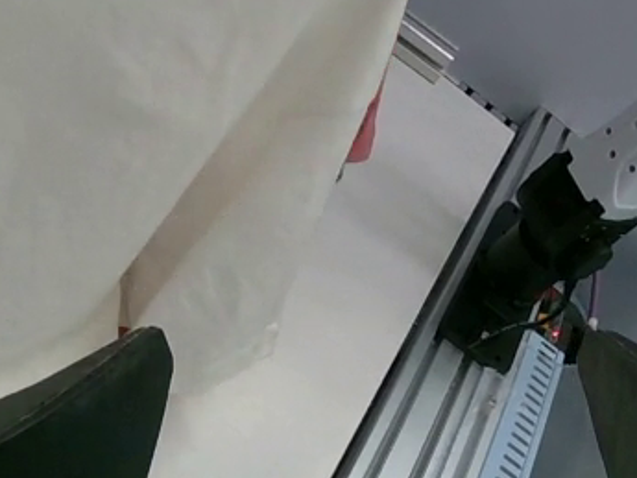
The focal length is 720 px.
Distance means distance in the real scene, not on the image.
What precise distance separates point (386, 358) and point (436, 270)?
0.116 meters

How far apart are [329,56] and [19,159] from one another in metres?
0.129

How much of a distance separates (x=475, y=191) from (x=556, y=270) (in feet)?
0.560

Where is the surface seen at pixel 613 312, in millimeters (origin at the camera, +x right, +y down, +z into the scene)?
(301, 75, 707)

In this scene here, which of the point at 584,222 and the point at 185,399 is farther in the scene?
the point at 584,222

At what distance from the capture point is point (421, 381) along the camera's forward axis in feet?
1.818

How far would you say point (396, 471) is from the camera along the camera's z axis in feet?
1.637

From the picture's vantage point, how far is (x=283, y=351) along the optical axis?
0.515 meters

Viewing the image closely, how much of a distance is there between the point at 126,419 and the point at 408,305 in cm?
48.1

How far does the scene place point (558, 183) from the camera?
1.788 ft

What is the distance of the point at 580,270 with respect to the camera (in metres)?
0.553

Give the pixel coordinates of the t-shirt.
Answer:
[32, 80]

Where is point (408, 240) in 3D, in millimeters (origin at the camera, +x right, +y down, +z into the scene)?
(82, 2, 638)

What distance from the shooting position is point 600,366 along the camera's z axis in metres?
0.135

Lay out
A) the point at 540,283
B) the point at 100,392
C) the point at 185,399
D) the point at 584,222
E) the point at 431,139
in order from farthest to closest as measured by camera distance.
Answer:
1. the point at 431,139
2. the point at 540,283
3. the point at 584,222
4. the point at 185,399
5. the point at 100,392

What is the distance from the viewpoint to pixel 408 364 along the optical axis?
0.559 metres

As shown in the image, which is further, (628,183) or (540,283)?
(540,283)

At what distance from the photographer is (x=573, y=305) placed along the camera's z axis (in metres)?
0.682
